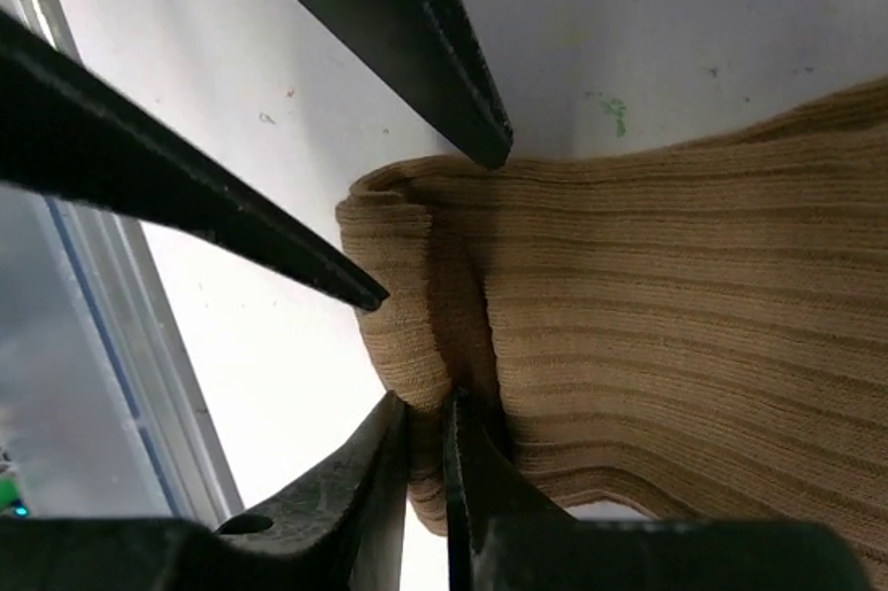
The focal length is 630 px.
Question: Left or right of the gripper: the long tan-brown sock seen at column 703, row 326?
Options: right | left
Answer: right

